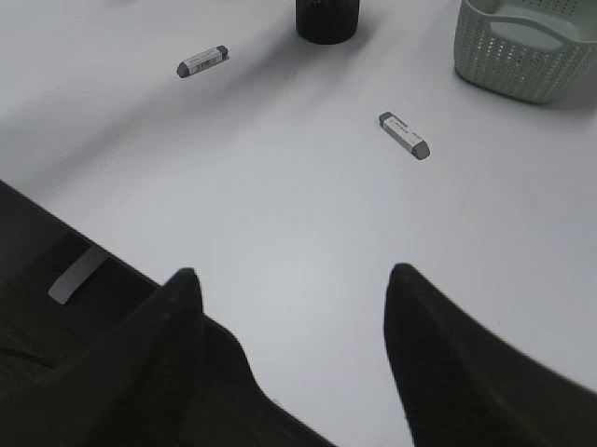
In three-dimensional space, how far apart are point 312,93 and point 92,87 in cm?
Answer: around 25 cm
Work out whether point 546,98 or point 201,237 is the more distant one.
Answer: point 546,98
I want the one farther from the camera, point 21,58 or point 127,382.
Answer: point 21,58
